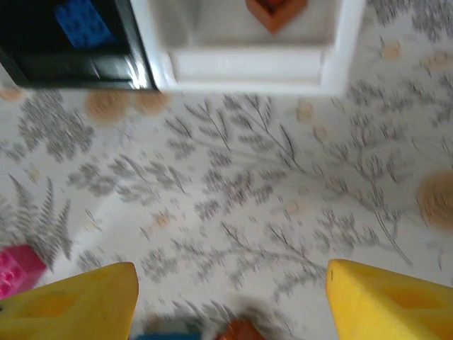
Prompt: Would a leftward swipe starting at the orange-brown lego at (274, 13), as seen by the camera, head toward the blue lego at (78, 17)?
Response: Yes.

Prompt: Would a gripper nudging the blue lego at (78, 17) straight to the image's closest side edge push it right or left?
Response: Left.

